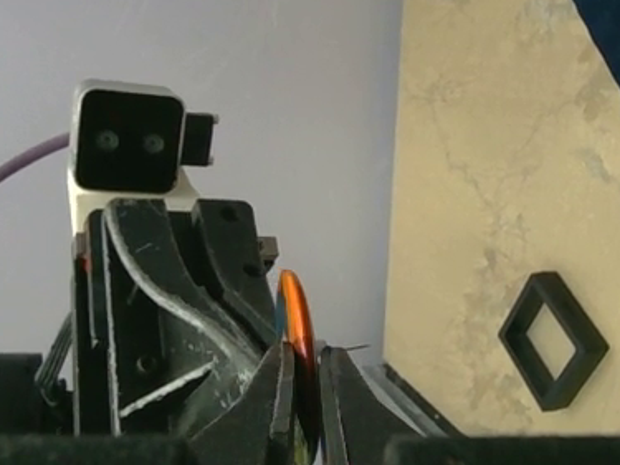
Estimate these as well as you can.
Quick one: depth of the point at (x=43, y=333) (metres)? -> around 0.690 metres
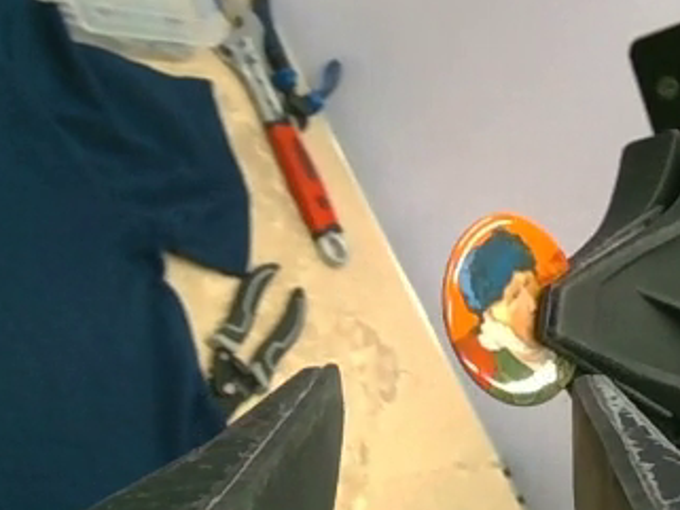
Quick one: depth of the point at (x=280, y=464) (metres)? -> around 0.108 metres
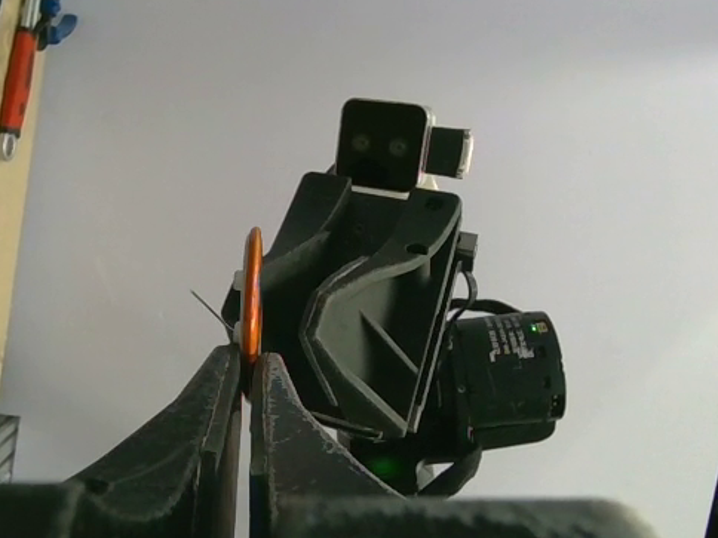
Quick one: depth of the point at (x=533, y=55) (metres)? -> around 0.826 metres
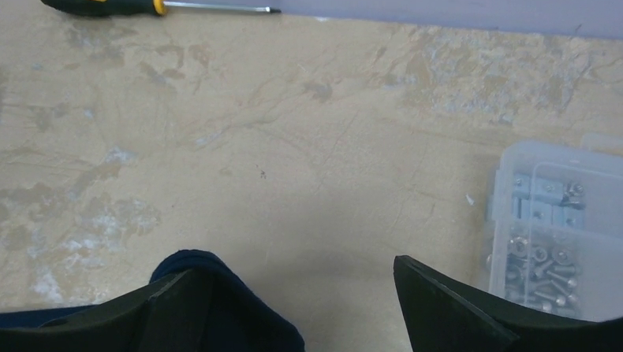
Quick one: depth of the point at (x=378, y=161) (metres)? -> around 0.247 metres
